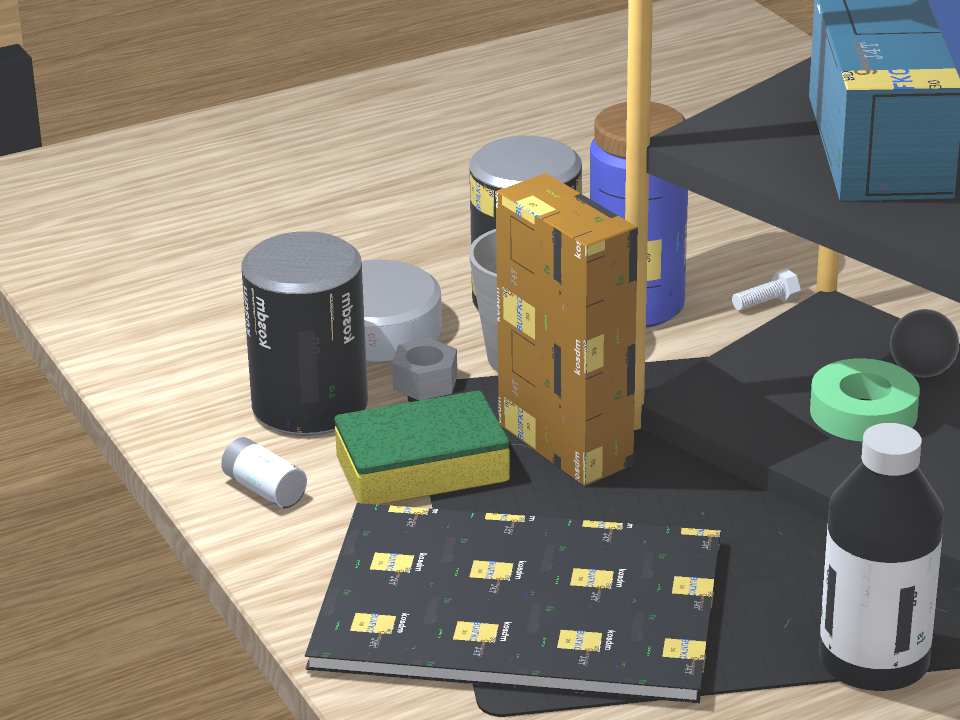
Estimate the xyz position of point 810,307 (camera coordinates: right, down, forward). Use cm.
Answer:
(21.9, -3.5, 168.4)

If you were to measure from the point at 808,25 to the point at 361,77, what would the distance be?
5.895 feet

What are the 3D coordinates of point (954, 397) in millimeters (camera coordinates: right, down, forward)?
(296, 23, 1587)

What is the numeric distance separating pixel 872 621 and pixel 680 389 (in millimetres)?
292

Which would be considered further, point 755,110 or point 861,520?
point 755,110

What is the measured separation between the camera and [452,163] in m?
1.911

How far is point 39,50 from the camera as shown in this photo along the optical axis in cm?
369.1

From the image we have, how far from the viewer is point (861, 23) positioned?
1.466 metres

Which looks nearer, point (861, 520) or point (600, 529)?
point (861, 520)

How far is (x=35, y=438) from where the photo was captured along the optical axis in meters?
2.816

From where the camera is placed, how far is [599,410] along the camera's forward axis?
1.518 metres

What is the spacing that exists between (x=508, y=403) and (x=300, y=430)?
13.1 centimetres

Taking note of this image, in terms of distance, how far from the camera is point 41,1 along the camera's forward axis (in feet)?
12.603

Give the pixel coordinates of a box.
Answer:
(566, 326)

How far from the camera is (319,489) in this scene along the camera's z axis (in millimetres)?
1545

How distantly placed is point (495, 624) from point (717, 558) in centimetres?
14.7

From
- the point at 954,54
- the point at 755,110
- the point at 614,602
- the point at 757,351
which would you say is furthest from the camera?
the point at 954,54

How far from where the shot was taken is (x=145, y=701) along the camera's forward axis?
2.423m
